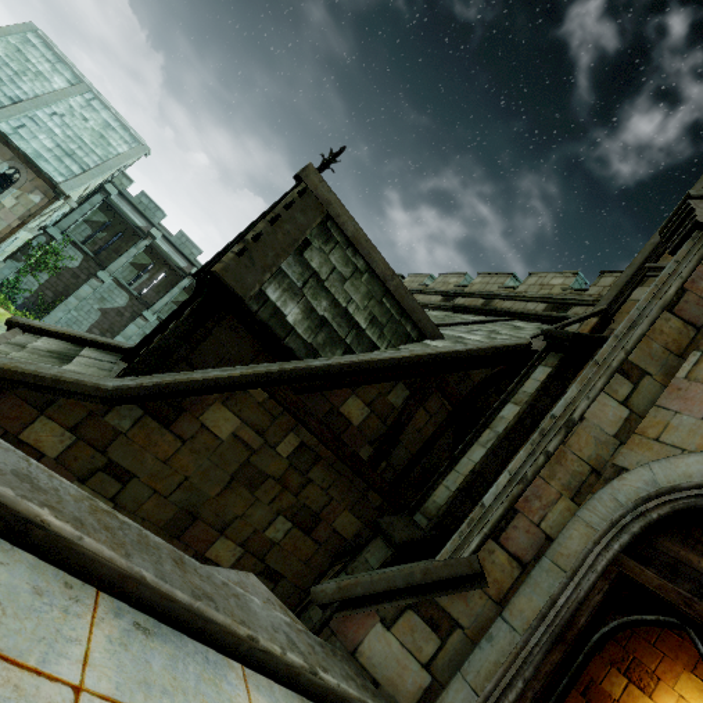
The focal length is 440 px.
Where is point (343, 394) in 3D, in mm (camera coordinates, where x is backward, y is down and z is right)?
(-8413, 820, -125)

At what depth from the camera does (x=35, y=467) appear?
3.24 metres

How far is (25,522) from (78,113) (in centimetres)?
3368

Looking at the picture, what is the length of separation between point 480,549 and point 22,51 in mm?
36217

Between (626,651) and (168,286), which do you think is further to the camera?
(168,286)

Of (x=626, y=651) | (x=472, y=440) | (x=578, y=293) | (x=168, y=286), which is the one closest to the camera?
(x=472, y=440)

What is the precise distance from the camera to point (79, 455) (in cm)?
689

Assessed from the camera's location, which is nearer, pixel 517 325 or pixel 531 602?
pixel 531 602

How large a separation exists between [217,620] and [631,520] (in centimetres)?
390

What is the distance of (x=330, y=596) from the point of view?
15.6 ft

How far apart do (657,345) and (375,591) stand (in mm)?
4456

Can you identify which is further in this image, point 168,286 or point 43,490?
point 168,286

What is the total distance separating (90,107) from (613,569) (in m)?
36.1

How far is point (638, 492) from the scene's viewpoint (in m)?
4.34

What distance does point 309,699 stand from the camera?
3825 millimetres

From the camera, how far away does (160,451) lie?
731 centimetres

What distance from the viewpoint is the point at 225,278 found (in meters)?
7.62

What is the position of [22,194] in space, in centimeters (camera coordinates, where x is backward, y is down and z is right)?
(-2622, -863, -1801)

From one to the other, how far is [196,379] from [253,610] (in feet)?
13.2

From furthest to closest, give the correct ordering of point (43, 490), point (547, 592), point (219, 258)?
point (219, 258) → point (547, 592) → point (43, 490)

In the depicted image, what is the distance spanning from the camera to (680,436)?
4.52 m

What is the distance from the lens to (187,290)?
34496 millimetres

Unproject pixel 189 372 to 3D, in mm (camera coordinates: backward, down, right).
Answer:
(-7530, 350, -2628)
